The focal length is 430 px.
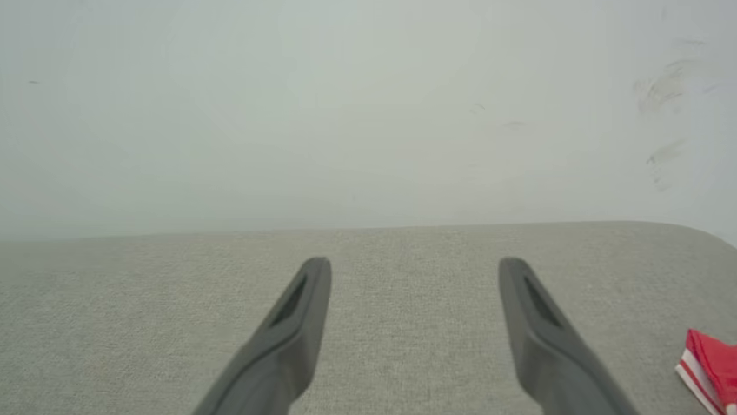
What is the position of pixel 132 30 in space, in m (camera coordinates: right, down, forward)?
(-0.294, -0.222, 0.573)

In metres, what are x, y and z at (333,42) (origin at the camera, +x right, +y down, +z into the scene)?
(-0.042, -0.204, 0.549)

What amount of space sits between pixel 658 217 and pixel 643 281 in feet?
1.066

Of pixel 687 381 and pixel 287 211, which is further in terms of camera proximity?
pixel 287 211

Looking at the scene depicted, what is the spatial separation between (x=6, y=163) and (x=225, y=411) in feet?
2.657

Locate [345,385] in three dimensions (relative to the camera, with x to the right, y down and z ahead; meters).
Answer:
(-0.015, 0.112, 0.260)

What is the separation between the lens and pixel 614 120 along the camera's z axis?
0.540 metres

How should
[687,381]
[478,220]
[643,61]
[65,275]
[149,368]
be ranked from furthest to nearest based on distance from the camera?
[478,220] > [643,61] > [65,275] > [149,368] > [687,381]

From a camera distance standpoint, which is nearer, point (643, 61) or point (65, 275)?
point (65, 275)

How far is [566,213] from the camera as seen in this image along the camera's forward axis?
60.3 centimetres

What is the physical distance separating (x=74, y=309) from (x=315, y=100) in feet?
1.176

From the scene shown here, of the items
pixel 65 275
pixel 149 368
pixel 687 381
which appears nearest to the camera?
pixel 687 381

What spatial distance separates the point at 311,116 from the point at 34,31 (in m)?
0.370

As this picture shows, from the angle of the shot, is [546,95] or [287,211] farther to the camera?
[287,211]

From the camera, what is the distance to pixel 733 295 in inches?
12.24

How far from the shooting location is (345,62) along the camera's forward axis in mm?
556

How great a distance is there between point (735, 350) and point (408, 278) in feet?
0.775

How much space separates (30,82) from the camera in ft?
2.031

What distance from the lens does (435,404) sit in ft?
0.789

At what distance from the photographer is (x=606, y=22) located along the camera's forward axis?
49.7 centimetres

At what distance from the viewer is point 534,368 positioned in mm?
77

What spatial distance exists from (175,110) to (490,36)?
0.426 m

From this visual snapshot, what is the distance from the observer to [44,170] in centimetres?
67.4
